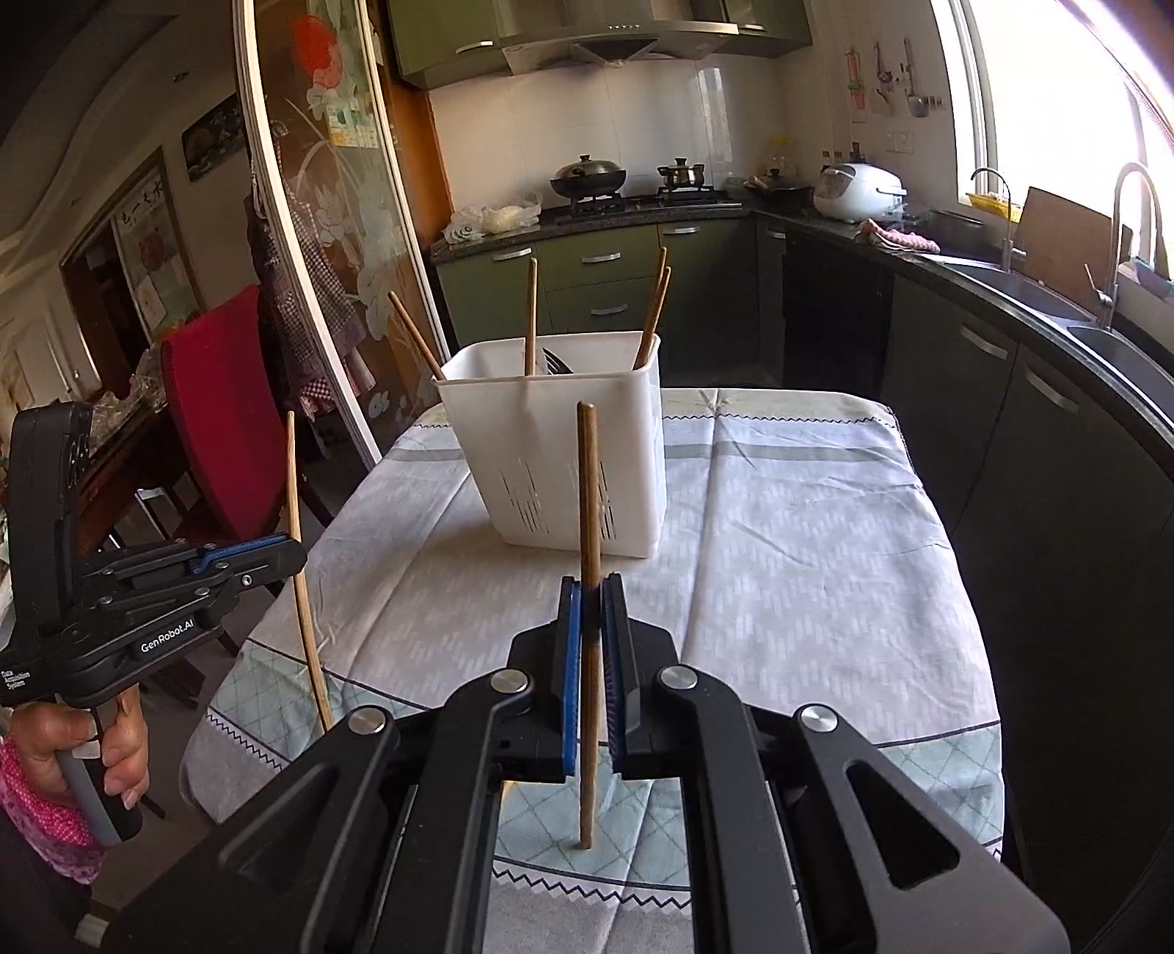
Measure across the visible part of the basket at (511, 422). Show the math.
Physical size ≈ 16.2 cm
Opposite edges: (547, 336), (556, 548)
Size in pixels = √((556 - 547)² + (548 - 336)²) = 212 px
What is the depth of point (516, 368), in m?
0.317
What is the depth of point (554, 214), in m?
1.742
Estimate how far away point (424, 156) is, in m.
1.557
